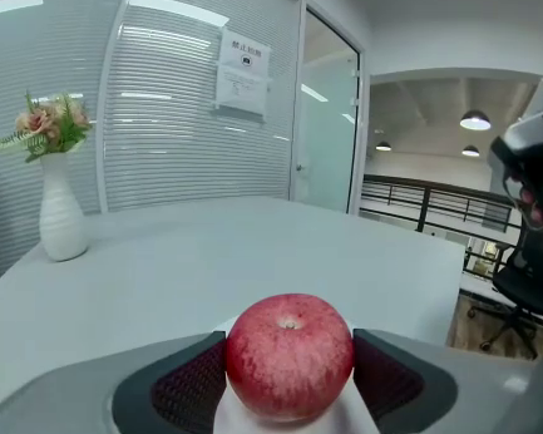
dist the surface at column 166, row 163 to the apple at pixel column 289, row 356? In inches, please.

About 39.6 inches apart.

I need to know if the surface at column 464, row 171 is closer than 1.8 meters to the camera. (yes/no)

No.

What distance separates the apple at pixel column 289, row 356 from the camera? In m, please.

The camera is 0.061 meters from the apple at pixel column 289, row 356.

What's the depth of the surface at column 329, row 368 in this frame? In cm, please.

I'd estimate 5.9 centimeters.

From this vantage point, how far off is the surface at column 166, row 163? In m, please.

Depth: 0.868 meters.

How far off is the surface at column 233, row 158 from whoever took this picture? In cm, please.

107.7 centimeters.

